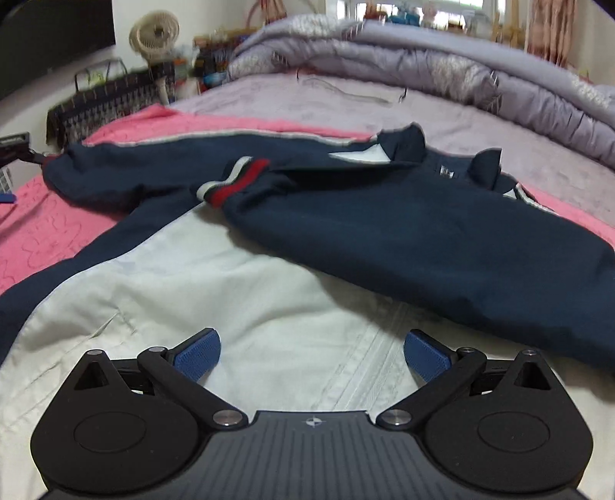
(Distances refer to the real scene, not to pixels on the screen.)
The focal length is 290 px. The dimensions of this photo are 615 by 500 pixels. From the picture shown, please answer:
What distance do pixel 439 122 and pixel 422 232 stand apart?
43.2cm

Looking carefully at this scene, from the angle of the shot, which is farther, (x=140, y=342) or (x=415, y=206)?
(x=415, y=206)

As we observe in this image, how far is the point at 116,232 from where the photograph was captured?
0.190m

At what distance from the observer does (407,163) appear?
0.772 ft

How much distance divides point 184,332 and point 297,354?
0.199ft

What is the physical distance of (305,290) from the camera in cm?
16.1

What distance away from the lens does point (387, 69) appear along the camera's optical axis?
2.249 feet

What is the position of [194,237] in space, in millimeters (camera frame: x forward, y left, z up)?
(201, 88, 21)

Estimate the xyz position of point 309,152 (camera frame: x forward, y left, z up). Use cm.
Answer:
(29.7, 0.5, 12.3)

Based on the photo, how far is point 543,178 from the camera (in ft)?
1.161

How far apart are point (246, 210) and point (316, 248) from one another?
0.213 feet

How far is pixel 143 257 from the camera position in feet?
0.591

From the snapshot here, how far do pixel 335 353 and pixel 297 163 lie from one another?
16.2cm

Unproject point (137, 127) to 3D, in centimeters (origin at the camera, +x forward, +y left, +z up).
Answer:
(47.7, 37.4, 29.2)

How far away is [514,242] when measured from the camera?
0.604ft

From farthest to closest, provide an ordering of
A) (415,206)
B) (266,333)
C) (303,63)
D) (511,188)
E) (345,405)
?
(303,63) > (511,188) > (415,206) > (266,333) > (345,405)

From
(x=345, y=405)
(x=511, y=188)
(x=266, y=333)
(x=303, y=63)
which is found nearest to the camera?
(x=345, y=405)

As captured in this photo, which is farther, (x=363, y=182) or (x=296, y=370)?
(x=363, y=182)

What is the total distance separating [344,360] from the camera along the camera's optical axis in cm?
13.1

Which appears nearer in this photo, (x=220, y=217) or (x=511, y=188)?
(x=220, y=217)

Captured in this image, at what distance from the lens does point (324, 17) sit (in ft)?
2.326

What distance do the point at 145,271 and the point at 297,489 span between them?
0.544 ft

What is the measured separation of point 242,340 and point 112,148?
41.2 cm
